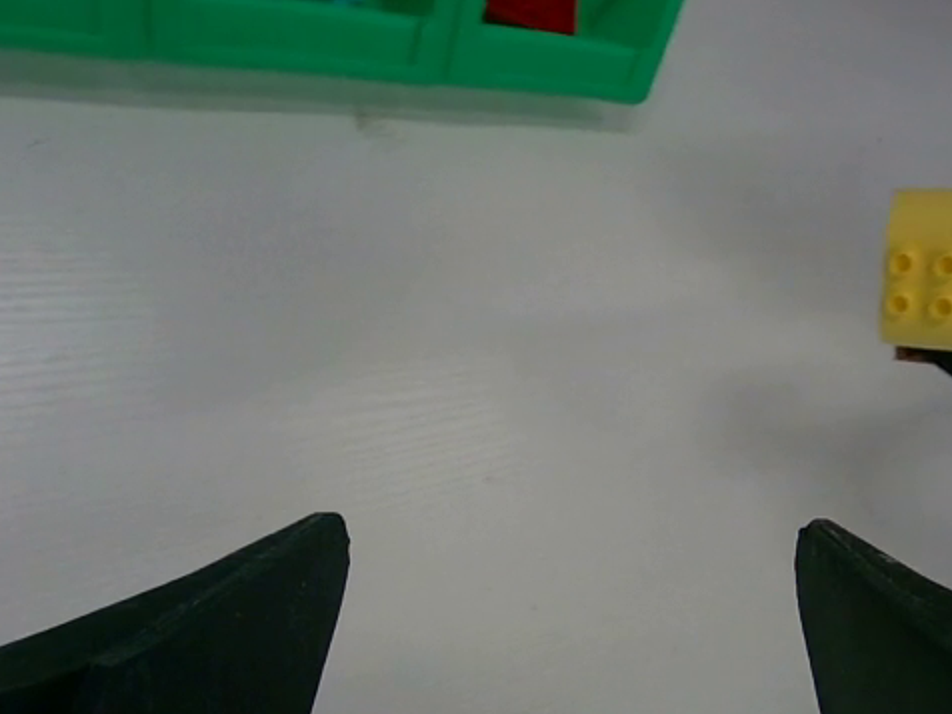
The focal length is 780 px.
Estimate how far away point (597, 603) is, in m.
0.408
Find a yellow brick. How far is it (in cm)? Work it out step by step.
Location: (933, 231)
Edges: (923, 349), (938, 189)
Apparent span = sqrt((938 - 923)^2 + (349 - 189)^2) = 161 px
True span ≈ 6.0 cm
Distance from the camera = focal length * true span / apparent span = 780 * 6.0 / 161 = 29.1 cm
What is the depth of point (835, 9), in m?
0.569
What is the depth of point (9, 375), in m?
0.282
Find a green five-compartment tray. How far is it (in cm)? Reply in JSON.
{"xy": [97, 3], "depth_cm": 27.3}
